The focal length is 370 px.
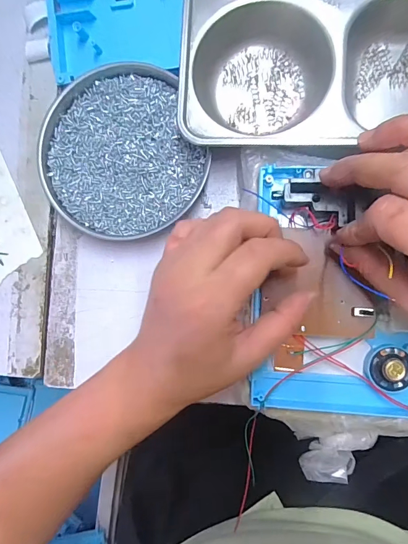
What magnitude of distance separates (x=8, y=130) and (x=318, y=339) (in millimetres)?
306

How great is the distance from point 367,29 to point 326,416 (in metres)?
0.280

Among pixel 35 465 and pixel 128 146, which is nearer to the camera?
pixel 35 465

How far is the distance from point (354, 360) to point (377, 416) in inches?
1.50

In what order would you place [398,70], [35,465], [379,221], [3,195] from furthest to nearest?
1. [3,195]
2. [398,70]
3. [35,465]
4. [379,221]

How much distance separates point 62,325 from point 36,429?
0.084 metres

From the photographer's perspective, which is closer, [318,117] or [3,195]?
[318,117]

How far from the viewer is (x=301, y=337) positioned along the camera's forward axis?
251 millimetres

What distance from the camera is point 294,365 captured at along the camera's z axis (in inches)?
9.98

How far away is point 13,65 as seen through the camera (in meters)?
0.319

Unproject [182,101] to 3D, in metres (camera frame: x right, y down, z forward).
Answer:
(-0.015, -0.122, 0.263)

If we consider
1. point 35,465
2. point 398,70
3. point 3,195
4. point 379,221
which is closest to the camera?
point 379,221

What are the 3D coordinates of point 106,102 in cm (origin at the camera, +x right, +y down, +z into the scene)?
(-7.9, -13.8, 30.0)

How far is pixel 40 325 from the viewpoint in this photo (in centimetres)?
30.9

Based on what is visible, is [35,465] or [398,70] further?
[398,70]

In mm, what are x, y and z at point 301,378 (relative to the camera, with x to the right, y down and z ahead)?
(67, 73, 253)

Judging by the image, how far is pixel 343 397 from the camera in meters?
0.248

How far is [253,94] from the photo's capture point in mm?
293

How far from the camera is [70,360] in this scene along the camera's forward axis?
311 millimetres

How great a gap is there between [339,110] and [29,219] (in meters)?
0.259

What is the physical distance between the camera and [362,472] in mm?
307

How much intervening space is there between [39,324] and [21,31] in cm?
25.3

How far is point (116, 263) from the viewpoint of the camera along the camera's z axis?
309 millimetres
